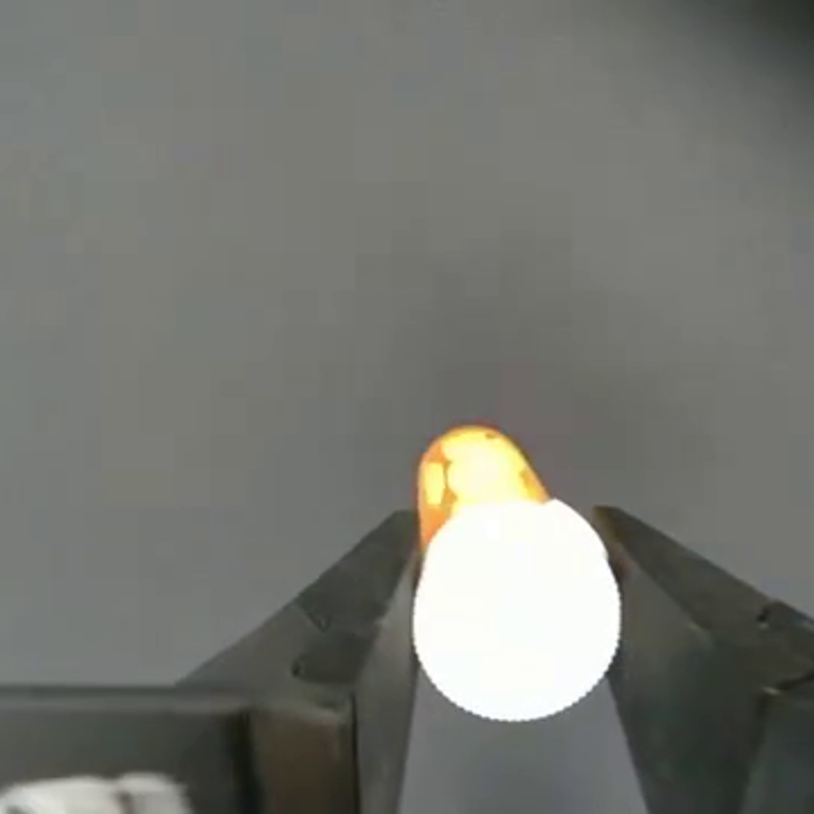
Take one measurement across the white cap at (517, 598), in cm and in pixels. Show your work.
True span ~ 2.7 cm
Opposite edges: (517, 503), (517, 720)
Span in the image = 720 - 503 = 217 px
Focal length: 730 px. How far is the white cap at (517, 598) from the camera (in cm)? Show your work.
Distance from the camera = focal length * true span / span in the image = 730 * 2.7 / 217 = 9.1 cm
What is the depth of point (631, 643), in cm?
8.6
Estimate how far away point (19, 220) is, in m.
0.185
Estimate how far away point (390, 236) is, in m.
0.172
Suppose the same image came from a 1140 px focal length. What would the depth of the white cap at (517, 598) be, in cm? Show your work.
Distance from the camera = focal length * true span / span in the image = 1140 * 2.7 / 217 = 14.2 cm
